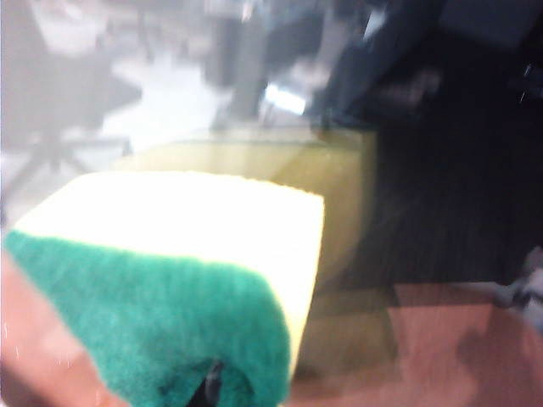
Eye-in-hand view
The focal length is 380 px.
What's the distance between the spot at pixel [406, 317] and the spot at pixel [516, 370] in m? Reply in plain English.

I get 0.16 meters.

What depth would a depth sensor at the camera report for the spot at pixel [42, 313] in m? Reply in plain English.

The spot at pixel [42, 313] sits about 0.46 meters away.

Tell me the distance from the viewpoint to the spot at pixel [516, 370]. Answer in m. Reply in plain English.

Estimated at 0.54 meters.

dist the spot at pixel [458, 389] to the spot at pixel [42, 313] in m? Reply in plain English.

Around 0.52 meters, point to point.

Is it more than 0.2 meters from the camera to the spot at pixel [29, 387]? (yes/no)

yes

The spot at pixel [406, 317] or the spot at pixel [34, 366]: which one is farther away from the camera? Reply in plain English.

The spot at pixel [406, 317], it's more distant.

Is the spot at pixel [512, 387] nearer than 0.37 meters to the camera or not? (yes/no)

no

